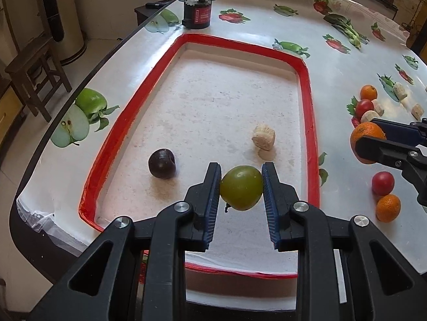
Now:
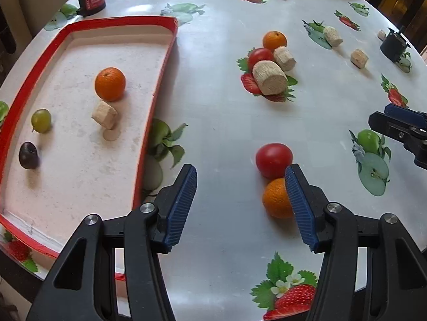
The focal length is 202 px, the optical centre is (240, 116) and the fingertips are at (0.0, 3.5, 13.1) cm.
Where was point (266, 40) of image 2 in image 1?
[364, 91]
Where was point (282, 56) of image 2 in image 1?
[377, 107]
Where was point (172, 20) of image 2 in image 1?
[299, 60]
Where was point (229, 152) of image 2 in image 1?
[354, 176]
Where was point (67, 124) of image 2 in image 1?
[211, 137]
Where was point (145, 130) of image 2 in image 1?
[306, 155]
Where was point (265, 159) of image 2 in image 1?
[378, 182]
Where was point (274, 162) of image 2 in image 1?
[384, 184]
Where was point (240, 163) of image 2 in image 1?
[361, 185]
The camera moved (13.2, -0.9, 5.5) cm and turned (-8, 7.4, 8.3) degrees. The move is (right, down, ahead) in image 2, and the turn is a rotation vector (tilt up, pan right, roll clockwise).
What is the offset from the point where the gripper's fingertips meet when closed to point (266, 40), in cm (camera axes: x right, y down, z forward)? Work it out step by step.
Same point in image 1: (364, 91)
Lens distortion: too large to triangulate
Depth by eye: about 26.7 cm
Right of the camera: about 3.7 cm
Down from the camera: about -10.6 cm
From the fingertips = (right, down, depth) - fingertips = (3.7, -10.6, 26.7) - (0.0, 3.5, 13.1) = (3.7, -14.1, 13.6) cm
Between the fingers? no
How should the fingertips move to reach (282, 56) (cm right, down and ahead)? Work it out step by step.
Same point in image 1: (377, 107)
Lens distortion: too large to triangulate
Depth by eye: about 25.2 cm
Right of the camera: about 5.6 cm
Down from the camera: about -7.8 cm
From the fingertips = (right, down, depth) - fingertips = (5.6, -7.8, 25.2) - (0.0, 3.5, 13.1) = (5.6, -11.3, 12.1) cm
Between the fingers? no
